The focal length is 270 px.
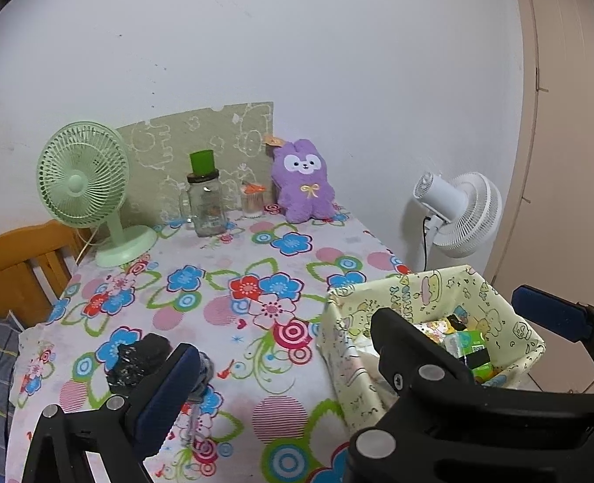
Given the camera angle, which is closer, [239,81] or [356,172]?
[239,81]

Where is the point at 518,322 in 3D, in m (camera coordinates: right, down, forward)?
(0.229, 0.077, 0.200)

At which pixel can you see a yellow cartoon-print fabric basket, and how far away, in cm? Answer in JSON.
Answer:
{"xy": [399, 287], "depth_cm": 27.1}

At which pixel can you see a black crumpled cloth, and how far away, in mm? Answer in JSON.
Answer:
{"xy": [141, 362], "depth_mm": 256}

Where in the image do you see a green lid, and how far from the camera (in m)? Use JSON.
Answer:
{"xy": [202, 162], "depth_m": 0.521}

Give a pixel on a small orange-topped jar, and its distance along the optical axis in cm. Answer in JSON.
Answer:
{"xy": [252, 200], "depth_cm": 63.9}

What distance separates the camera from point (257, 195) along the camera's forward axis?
635 millimetres

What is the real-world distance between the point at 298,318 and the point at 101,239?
24.22 inches

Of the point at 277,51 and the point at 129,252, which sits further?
the point at 277,51

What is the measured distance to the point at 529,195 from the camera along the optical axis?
0.82 metres

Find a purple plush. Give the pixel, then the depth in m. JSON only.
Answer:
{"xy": [305, 182], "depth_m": 0.611}

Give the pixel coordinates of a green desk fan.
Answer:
(84, 182)

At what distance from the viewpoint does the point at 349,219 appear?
0.63m

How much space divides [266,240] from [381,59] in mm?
610

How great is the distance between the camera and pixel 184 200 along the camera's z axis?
0.67 metres

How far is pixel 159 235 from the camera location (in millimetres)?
610

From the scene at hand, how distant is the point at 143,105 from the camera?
52.5cm

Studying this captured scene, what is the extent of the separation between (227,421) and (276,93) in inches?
26.74

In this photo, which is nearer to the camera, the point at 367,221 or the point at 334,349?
the point at 334,349

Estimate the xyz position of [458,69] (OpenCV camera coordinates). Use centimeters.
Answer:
(54.2, -62.0, 67.1)

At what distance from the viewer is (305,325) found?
34.6cm

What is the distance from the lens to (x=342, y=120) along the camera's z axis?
27.11 inches

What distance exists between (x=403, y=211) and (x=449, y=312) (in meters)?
0.64
